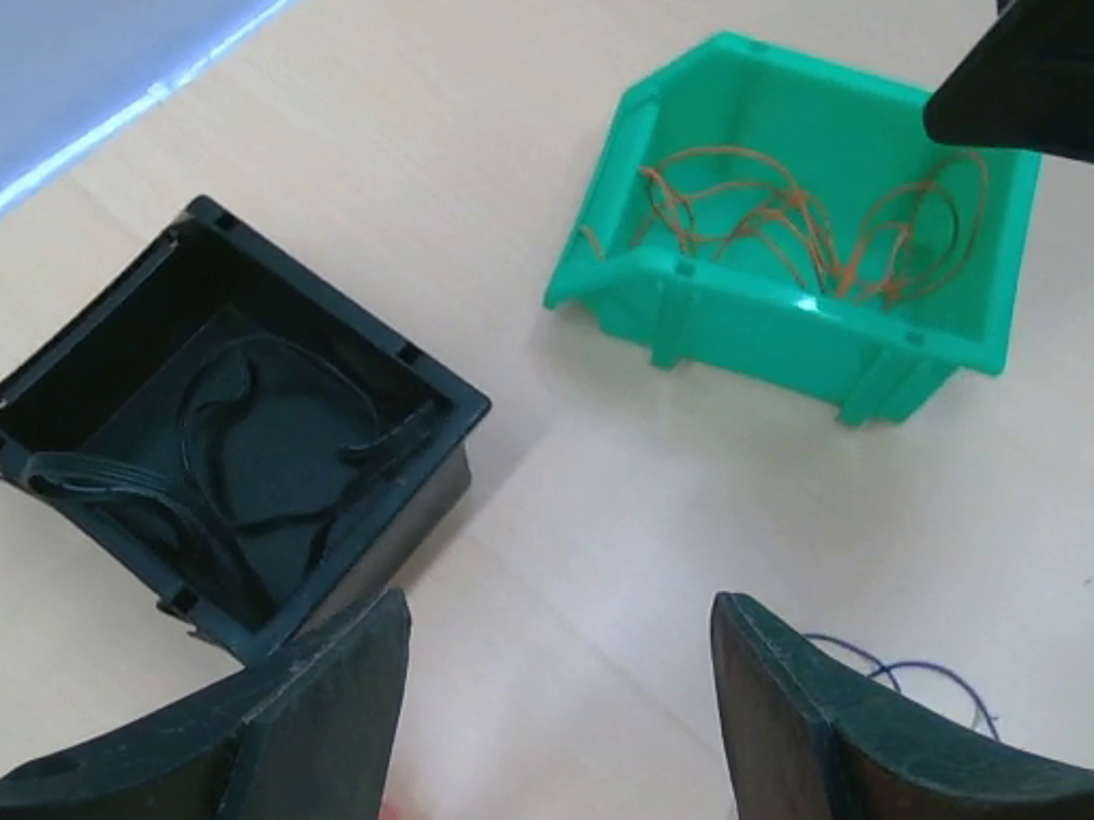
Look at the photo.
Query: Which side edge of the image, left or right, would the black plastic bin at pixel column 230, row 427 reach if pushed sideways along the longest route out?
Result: right
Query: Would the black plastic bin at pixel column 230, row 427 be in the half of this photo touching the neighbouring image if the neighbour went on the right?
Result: no
